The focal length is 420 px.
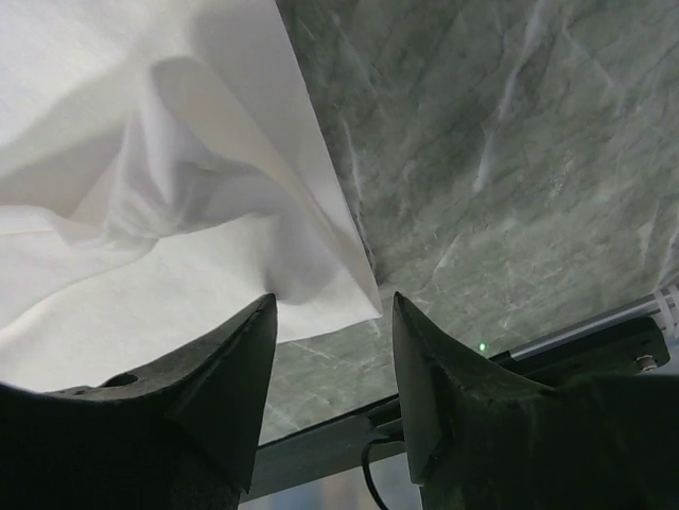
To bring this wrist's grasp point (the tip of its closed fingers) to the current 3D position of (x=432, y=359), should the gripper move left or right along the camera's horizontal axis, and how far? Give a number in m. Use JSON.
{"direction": "right", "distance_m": 0.023}

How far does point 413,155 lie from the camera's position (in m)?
0.14

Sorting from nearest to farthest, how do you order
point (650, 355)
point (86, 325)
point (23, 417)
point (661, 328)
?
1. point (23, 417)
2. point (86, 325)
3. point (661, 328)
4. point (650, 355)

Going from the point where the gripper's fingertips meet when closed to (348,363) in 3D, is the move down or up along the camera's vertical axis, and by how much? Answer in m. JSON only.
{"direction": "down", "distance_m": 0.047}

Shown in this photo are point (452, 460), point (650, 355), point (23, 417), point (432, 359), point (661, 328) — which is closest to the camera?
point (23, 417)

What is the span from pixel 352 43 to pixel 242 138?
0.130ft

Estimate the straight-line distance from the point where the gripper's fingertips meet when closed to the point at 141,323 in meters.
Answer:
0.09

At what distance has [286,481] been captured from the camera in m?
0.44

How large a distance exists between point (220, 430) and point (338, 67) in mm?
93

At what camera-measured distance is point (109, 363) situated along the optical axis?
18.9cm

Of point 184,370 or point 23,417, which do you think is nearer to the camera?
point 23,417

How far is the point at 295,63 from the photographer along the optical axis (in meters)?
0.11

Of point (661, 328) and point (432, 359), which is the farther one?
point (661, 328)

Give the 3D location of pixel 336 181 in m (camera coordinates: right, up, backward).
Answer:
(-0.004, 0.024, -0.138)

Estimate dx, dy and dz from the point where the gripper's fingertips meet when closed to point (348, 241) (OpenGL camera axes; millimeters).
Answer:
(6, 23, -9)

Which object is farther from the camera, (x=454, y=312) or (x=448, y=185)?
(x=454, y=312)

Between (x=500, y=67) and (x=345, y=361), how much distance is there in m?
0.18

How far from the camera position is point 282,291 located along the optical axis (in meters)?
0.16

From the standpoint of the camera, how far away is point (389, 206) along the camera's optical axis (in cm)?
15.2

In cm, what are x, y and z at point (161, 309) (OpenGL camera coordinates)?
(-7.6, -2.3, -16.9)

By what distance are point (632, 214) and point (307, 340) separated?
160mm

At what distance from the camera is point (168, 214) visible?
111mm

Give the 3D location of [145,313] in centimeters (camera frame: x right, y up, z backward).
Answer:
(-8.2, -2.5, -16.9)

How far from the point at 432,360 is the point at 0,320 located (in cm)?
15.6

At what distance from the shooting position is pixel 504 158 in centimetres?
14.0

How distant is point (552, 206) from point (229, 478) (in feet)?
0.47

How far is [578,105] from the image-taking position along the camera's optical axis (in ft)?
0.42
